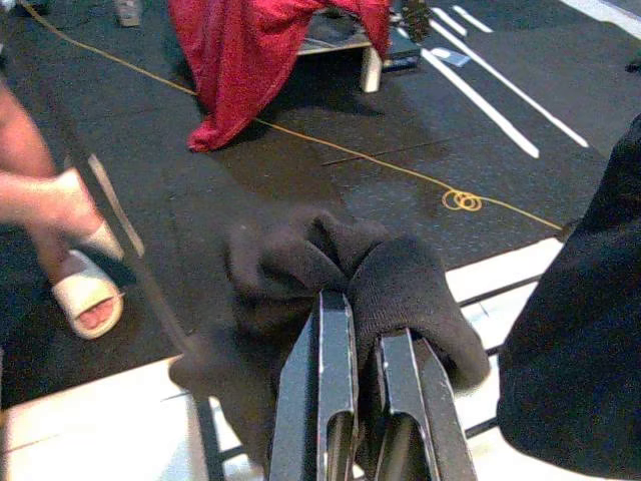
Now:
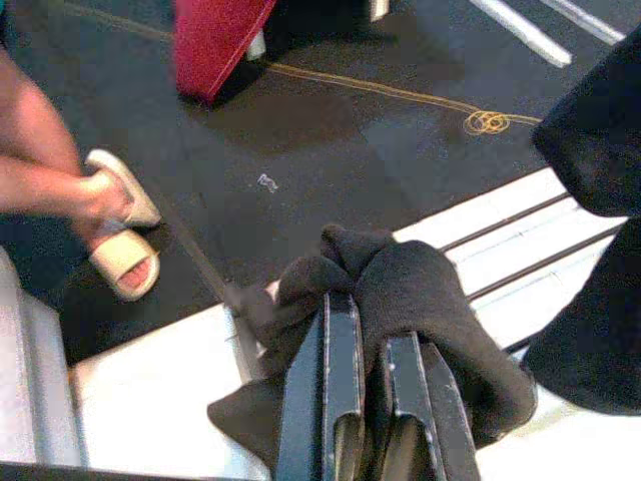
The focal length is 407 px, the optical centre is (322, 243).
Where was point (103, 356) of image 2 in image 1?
[45, 399]
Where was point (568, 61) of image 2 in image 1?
[536, 155]
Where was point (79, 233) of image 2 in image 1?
[44, 265]
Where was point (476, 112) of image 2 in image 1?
[450, 191]
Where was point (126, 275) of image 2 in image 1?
[86, 312]
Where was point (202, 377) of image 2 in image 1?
[150, 432]
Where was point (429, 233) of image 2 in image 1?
hidden
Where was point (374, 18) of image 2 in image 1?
[364, 93]
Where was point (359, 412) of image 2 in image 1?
on the gripper
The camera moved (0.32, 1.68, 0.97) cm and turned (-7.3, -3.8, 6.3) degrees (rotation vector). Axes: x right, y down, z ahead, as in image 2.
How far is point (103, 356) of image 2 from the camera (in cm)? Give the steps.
Match in image 1: (45, 399)
Lens distortion: small
Corrected for the turn = (45, 399) rotated by (7.3, 3.8, -6.3) degrees = (108, 363)
Disparity in y = 363 - 356 = 7 px, too small to triangulate
Estimated depth ~ 79.6 cm
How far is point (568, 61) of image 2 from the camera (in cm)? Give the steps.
Match in image 1: (536, 155)
Lens distortion: small
Corrected for the turn = (536, 155) rotated by (7.3, 3.8, -6.3) degrees = (567, 67)
Disparity in y = 67 - 61 = 6 px, too small to triangulate
Estimated depth ~ 117.2 cm
